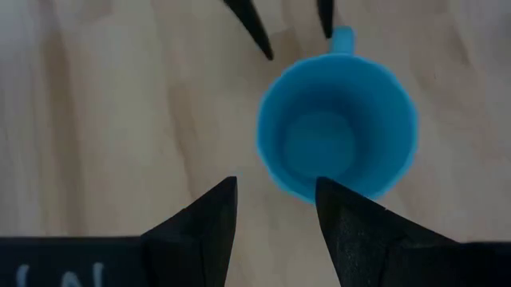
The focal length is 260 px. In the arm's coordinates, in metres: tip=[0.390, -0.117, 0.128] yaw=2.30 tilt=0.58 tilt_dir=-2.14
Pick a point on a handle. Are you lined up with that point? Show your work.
Handle: at (343, 38)
Where the gripper would land: (294, 195)
Gap right in the picture ≈ 0.039 m
Gap up in the picture ≈ 0.101 m
Picture right, in the arm's axes = (cos(yaw), sin(yaw)) = (cos(2.30), sin(2.30)) = (-0.666, 0.746)
Picture up, in the arm's axes = (-sin(yaw), cos(yaw)) = (-0.746, -0.666)
Move = gap right · picture right + gap up · picture up = 0.039 · (-0.666, 0.746) + 0.101 · (-0.746, -0.666) = (-0.101, -0.038) m
Goal = tip + move = (0.390, -0.117) + (-0.101, -0.038) = (0.289, -0.155) m
Length of the move = √((-0.101)² + (-0.038)²) = 0.108 m
Lined up (within 0.02 m)? 0.108 ≥ 0.02, so no
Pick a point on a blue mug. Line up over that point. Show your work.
Blue mug: at (338, 123)
Where the gripper would land: (294, 195)
Gap right in the picture ≈ 0.042 m
Gap up in the picture ≈ 0.065 m
Picture right, in the arm's axes = (cos(yaw), sin(yaw)) = (cos(2.30), sin(2.30)) = (-0.666, 0.746)
Picture up, in the arm's axes = (-sin(yaw), cos(yaw)) = (-0.746, -0.666)
Move = gap right · picture right + gap up · picture up = 0.042 · (-0.666, 0.746) + 0.065 · (-0.746, -0.666) = (-0.076, -0.012) m
Goal = tip + move = (0.390, -0.117) + (-0.076, -0.012) = (0.314, -0.129) m
Length of the move = √((-0.076)² + (-0.012)²) = 0.077 m
Lined up before moving (within 0.02 m)? 0.077 ≥ 0.02, so no
